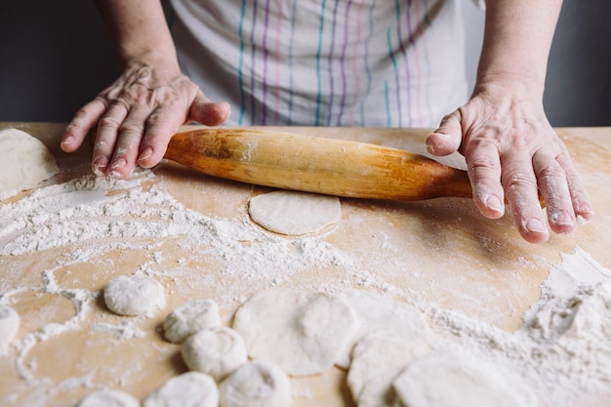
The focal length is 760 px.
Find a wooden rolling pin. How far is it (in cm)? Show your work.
Position in the image: (314, 163)
Opposite edges: (168, 145), (469, 183)
Size in the image = √((469 - 168)² + (183 - 145)²) = 303 px
Physical size ≈ 27.6 cm
Depth = focal length × physical size / size in the image = 760 × 27.6 / 303 = 69.2 cm
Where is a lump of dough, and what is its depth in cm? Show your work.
Position in the image: (296, 329)
Opposite edges: (233, 321), (352, 336)
Size in the image = √((352 - 233)² + (336 - 321)²) = 120 px
Physical size ≈ 8.7 cm
Depth = focal length × physical size / size in the image = 760 × 8.7 / 120 = 55.1 cm
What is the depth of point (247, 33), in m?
0.883
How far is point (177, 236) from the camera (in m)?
0.652
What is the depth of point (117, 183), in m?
0.720
